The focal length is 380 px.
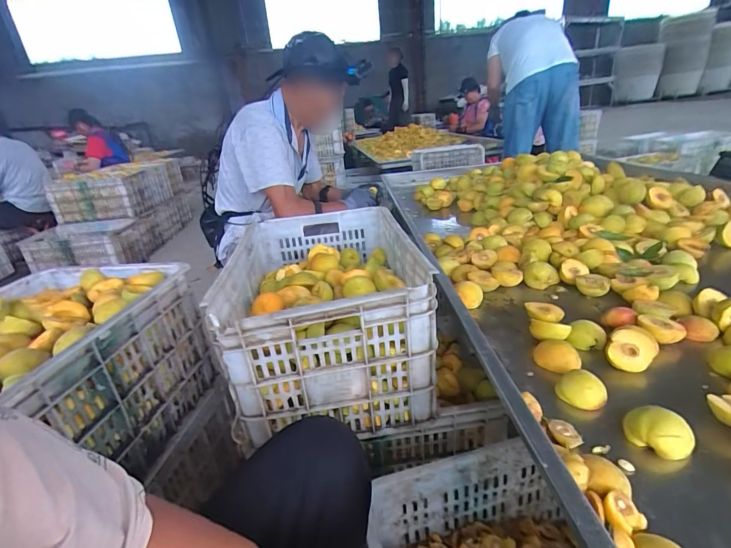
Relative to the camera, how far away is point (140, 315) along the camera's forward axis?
2.042 feet

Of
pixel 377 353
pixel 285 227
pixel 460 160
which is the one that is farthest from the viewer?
pixel 460 160

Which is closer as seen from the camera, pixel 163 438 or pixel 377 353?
pixel 377 353

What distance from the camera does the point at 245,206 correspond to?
130.4 cm

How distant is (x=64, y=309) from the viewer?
0.659 m

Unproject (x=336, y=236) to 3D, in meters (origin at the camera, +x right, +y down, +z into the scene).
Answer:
(-0.083, -0.108, 1.078)

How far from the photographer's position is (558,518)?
73.0cm

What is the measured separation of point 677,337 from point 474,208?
38.24 inches

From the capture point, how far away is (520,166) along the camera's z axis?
4.291 feet

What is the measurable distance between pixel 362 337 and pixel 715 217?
1.055 metres

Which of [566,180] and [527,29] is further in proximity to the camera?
[527,29]

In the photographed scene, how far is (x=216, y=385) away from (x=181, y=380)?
0.426ft

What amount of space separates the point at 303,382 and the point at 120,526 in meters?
0.349

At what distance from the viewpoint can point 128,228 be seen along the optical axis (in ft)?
7.801

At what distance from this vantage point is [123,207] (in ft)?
7.952

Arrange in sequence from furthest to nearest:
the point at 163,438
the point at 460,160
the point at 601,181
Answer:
the point at 460,160 > the point at 601,181 > the point at 163,438

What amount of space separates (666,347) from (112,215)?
2.802 m

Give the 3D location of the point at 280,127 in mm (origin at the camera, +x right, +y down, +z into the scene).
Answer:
(-258, -445, 1149)

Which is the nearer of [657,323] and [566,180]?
[657,323]

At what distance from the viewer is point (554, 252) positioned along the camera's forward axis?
912mm

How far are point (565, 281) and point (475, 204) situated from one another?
2.323 ft

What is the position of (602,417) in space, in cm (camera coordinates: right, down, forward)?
(31.7, 19.2, 50.5)

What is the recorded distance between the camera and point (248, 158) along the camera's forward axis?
45.33 inches
